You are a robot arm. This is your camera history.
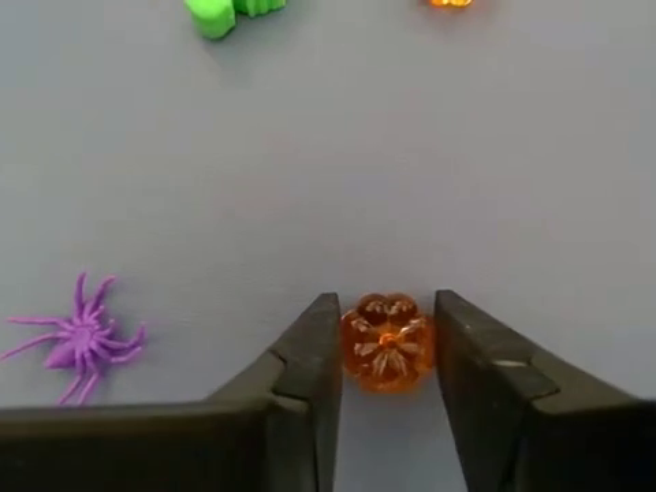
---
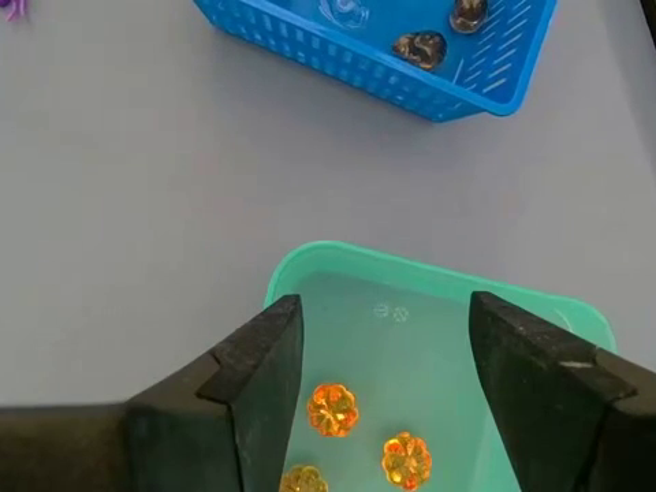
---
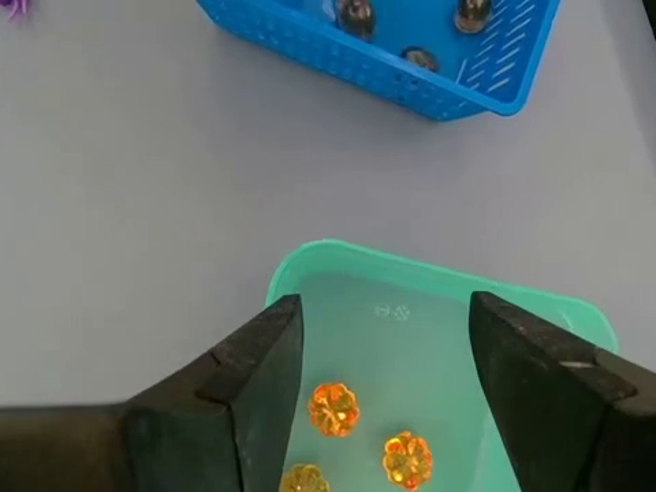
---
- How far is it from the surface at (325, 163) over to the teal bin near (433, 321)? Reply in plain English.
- From the surface at (325, 163) to the teal bin near (433, 321) it is 3.7 inches.
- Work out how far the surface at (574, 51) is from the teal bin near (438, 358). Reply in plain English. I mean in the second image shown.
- The estimated distance from the teal bin near (438, 358) to the surface at (574, 51) is 7.1 inches.
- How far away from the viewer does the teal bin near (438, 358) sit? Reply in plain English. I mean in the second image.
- In camera coordinates, the teal bin near (438, 358) has a depth of 8.4 inches.
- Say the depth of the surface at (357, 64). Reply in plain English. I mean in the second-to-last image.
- The estimated depth of the surface at (357, 64) from the camera is 7.2 inches.
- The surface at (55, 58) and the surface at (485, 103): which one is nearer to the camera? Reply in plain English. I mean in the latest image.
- Of the surface at (55, 58) and the surface at (485, 103), the one in front from the camera's view is the surface at (485, 103).
